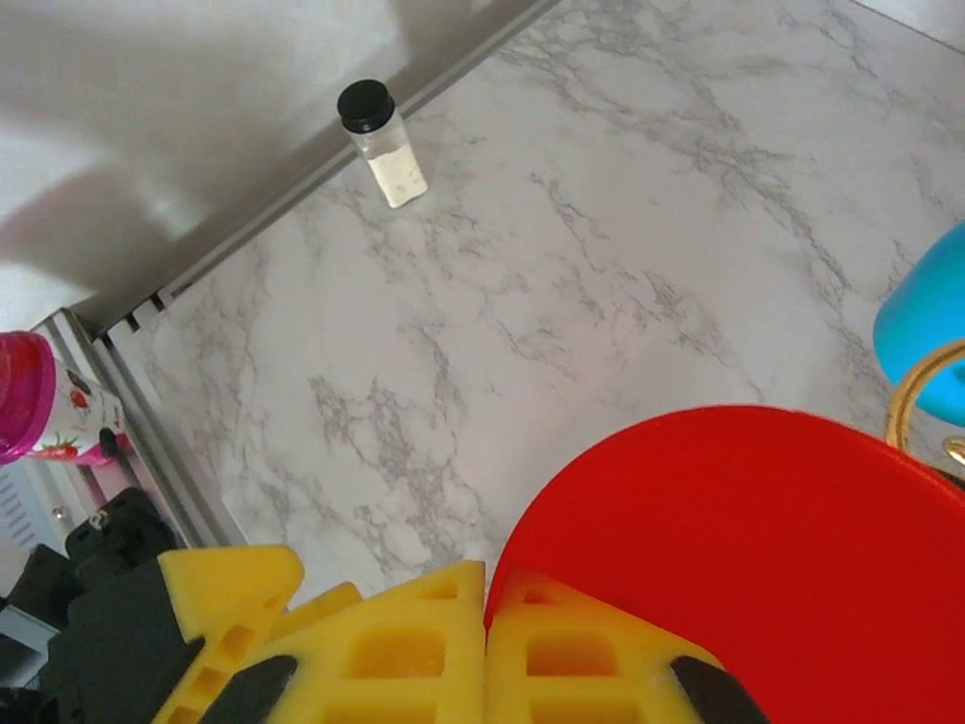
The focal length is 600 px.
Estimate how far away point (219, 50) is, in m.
0.497
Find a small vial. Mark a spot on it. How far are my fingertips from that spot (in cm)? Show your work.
Where the fingertips would meet: at (485, 596), depth ~ 9.3 cm
Small vial: at (373, 124), depth ~ 45.3 cm
Forward = object depth - fingertip depth = 45.3 - 9.3 = 36.0 cm
Right of the fingertips ~ -8.4 cm
Down from the fingertips ~ -22.2 cm
Distance = sqrt(forward**2 + right**2 + down**2) = sqrt(36.0**2 + (-8.4)**2 + (-22.2)**2) = 43.1 cm
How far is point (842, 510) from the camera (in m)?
0.095
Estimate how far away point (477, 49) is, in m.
0.616
